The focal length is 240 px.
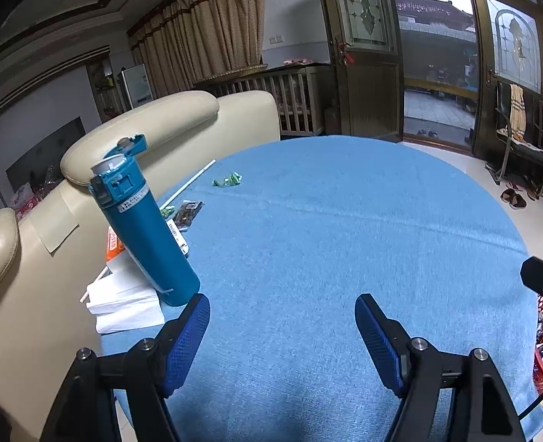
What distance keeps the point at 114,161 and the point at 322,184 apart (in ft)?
1.331

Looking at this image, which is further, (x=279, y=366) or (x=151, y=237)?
(x=151, y=237)

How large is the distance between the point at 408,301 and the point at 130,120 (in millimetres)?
701

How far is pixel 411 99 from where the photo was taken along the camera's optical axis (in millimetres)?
2184

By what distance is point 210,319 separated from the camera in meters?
0.280

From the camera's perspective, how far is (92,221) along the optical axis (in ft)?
1.523

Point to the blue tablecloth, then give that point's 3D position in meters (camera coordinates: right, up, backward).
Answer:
(319, 241), at (0.076, -0.031, -0.361)

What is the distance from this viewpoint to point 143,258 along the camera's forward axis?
25.2cm

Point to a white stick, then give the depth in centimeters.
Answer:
(184,187), 61.0 centimeters

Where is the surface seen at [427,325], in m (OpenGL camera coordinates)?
(0.184, -0.120, -0.210)

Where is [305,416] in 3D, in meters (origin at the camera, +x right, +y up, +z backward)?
(0.031, -0.188, -0.166)

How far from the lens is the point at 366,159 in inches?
22.40

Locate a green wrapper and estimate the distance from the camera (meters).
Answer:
(227, 180), 0.574 meters

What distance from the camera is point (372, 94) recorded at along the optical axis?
1.747 meters

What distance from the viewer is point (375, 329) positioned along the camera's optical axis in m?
0.082

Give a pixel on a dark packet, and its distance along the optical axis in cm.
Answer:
(188, 212), 48.9 cm

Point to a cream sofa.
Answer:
[174, 119]

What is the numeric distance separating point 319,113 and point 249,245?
203.2cm

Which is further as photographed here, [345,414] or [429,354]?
[345,414]

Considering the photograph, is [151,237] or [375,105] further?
[375,105]

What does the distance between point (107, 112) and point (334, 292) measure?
4831 mm

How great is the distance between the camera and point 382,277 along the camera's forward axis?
0.283m

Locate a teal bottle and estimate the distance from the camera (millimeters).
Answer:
(144, 225), 234 millimeters
